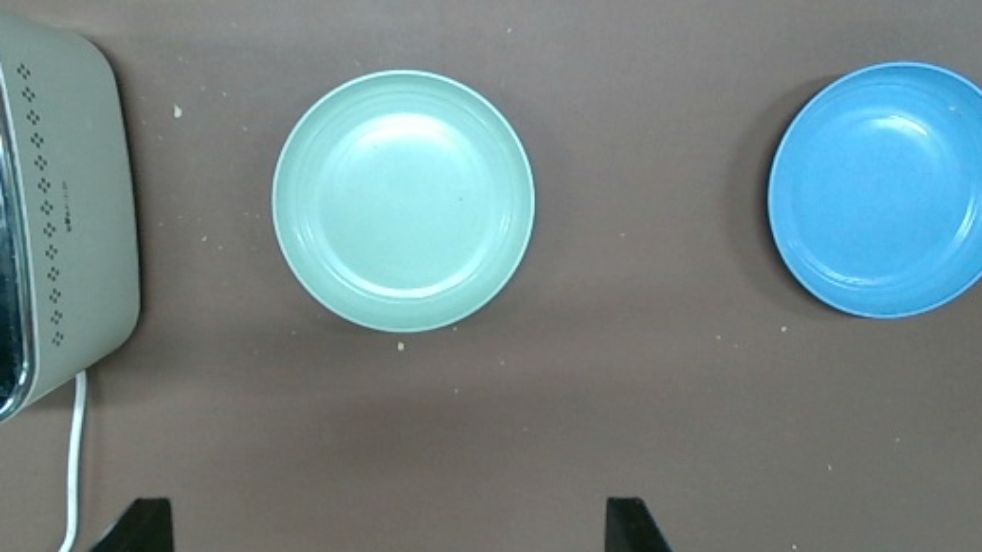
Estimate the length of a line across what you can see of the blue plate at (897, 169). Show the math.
True size ≈ 19.3 cm
Edges: (840, 80), (949, 298)
Apparent size = √((949 − 840)² + (298 − 80)²) = 244 px
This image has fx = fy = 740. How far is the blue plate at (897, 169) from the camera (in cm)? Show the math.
Depth = focal length × true size / apparent size = 740 × 19.3 / 244 = 58.5 cm
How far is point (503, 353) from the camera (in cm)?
59.4
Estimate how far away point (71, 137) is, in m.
0.465
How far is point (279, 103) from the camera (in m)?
0.567
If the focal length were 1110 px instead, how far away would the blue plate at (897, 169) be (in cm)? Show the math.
Depth = focal length × true size / apparent size = 1110 × 19.3 / 244 = 87.8 cm
